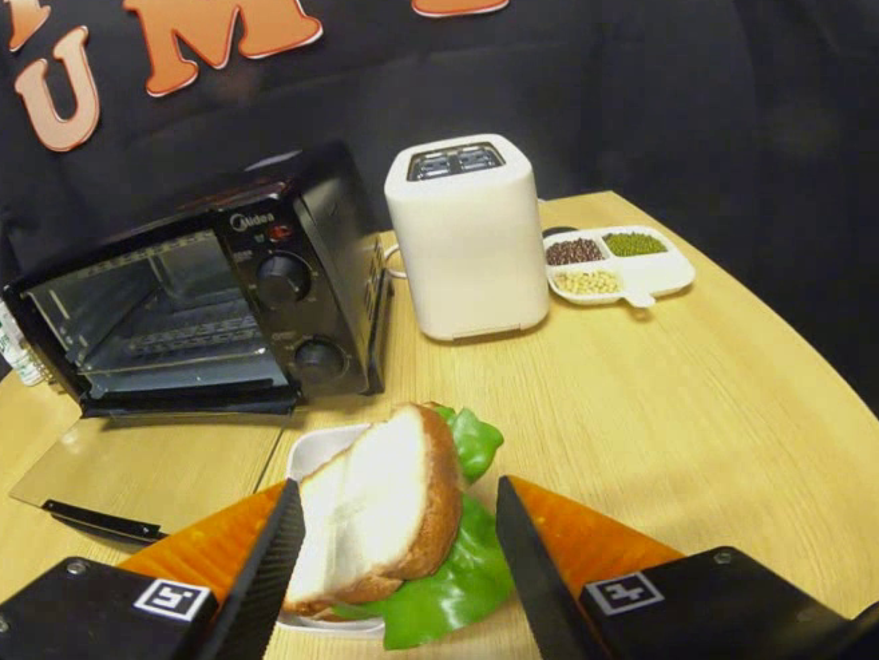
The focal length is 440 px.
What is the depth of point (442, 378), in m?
0.351
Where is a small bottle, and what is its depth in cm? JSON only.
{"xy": [34, 375], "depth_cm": 50.0}
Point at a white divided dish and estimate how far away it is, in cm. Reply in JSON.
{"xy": [652, 275], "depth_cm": 38.1}
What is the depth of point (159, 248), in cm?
26.6
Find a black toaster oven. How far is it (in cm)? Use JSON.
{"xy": [212, 315], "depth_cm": 46.0}
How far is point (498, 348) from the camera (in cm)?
36.5
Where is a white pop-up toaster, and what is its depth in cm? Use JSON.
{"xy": [462, 181], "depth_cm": 30.9}
